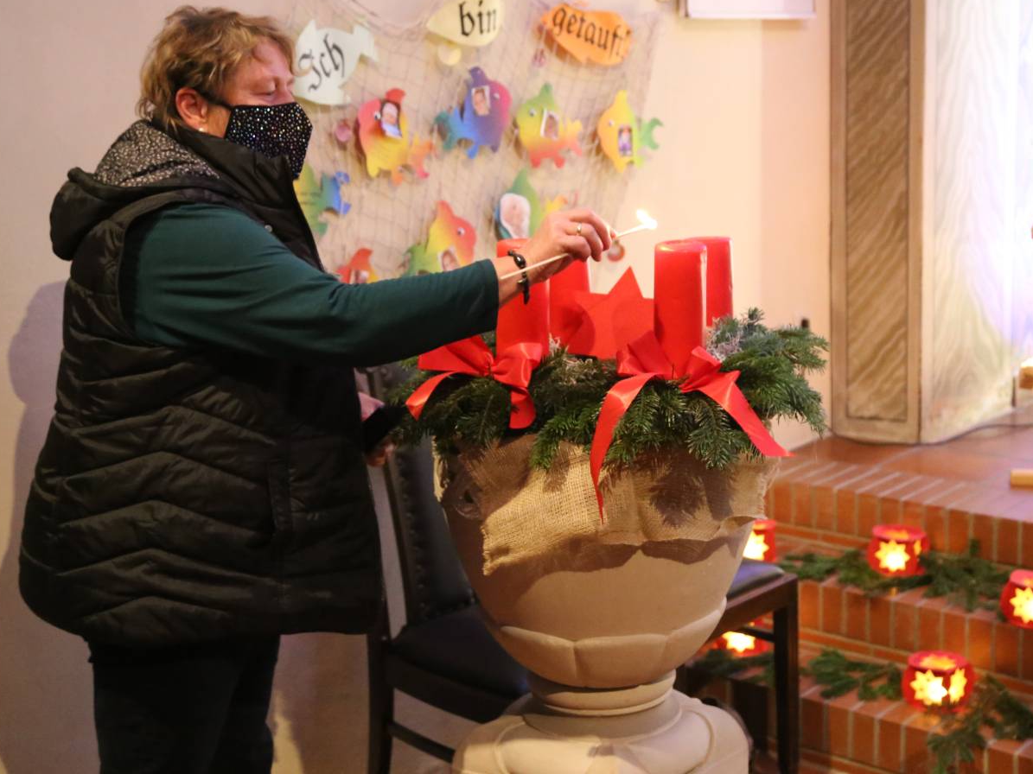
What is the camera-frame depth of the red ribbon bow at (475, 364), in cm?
181.3
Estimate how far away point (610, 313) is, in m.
1.82
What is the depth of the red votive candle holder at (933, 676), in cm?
306.2
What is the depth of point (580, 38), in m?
3.22
